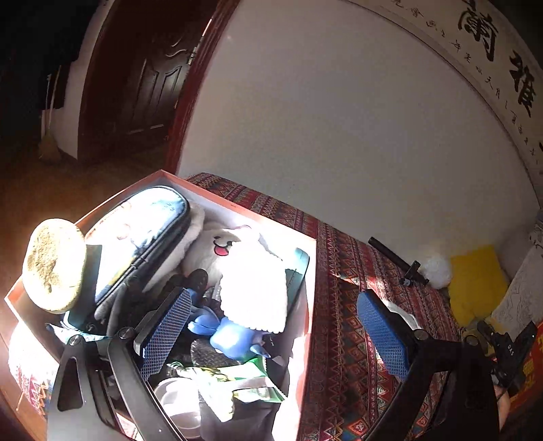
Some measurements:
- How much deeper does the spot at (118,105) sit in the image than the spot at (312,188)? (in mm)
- 194 mm
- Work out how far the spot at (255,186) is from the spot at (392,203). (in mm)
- 553 mm
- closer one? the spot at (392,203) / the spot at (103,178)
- the spot at (392,203)
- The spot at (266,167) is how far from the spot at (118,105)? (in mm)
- 1219 mm
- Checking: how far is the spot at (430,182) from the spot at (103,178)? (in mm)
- 1741 mm
